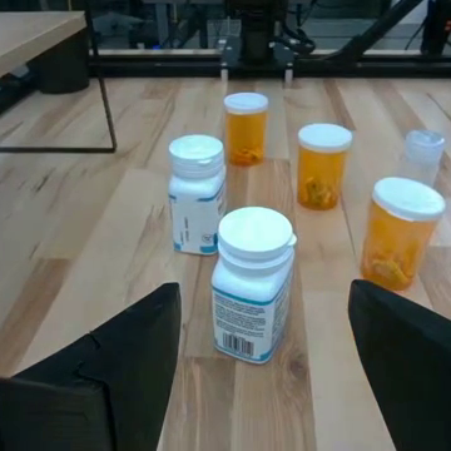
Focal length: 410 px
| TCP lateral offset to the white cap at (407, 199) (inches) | right 4 |
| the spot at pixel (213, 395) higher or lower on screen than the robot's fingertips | lower |
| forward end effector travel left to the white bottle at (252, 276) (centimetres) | 9 |
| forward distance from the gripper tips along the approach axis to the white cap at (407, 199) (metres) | 0.15 |
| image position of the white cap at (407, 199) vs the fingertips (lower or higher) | higher |
